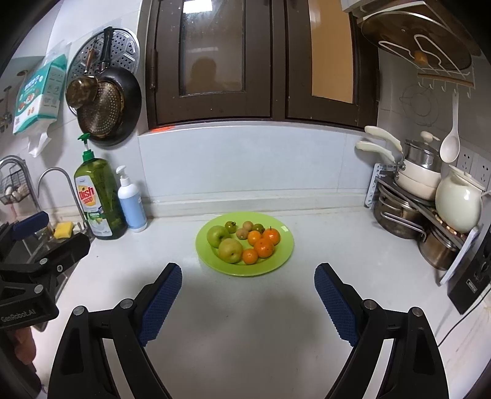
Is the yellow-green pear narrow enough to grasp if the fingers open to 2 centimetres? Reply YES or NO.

NO.

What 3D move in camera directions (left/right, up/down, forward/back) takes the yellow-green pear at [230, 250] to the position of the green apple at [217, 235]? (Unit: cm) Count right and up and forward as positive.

[-3.3, +2.3, +4.7]

